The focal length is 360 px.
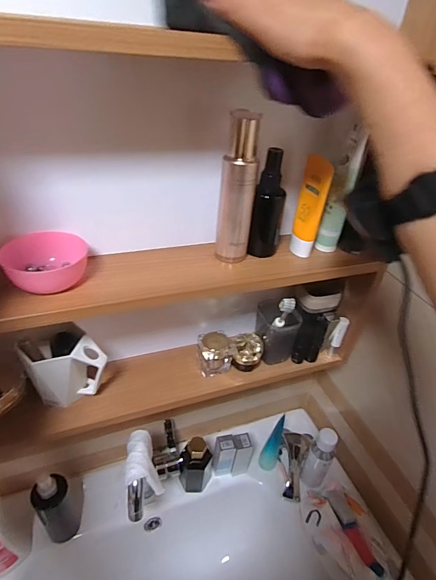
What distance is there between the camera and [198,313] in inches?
23.61

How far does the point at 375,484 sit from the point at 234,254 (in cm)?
59.0

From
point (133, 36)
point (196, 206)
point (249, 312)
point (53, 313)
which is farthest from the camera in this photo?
point (249, 312)

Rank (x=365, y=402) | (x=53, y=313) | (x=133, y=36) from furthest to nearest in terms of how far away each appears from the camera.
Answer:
(x=365, y=402) → (x=53, y=313) → (x=133, y=36)

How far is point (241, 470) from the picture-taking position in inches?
31.24

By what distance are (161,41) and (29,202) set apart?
0.746ft

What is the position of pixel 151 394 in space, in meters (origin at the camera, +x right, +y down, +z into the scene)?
(-0.103, 0.162, 0.561)

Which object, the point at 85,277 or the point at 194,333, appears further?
the point at 194,333

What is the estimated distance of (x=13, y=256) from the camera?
0.395 meters

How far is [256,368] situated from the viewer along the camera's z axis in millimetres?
598

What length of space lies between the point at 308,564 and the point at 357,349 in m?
0.427

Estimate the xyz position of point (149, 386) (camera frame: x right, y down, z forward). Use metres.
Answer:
(-0.108, 0.152, 0.566)

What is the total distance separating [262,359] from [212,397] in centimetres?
10.3

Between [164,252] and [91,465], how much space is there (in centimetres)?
51.3

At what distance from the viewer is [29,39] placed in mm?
244

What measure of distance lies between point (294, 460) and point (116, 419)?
18.51 inches

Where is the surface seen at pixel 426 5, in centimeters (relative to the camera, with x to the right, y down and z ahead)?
(22.4, -30.6, 38.9)

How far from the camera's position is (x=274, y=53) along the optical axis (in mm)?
260

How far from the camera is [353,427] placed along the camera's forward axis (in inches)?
30.20

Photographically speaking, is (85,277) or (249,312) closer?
(85,277)

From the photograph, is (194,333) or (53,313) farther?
(194,333)

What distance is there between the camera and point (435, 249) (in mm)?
244

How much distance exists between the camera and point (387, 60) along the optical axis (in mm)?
228
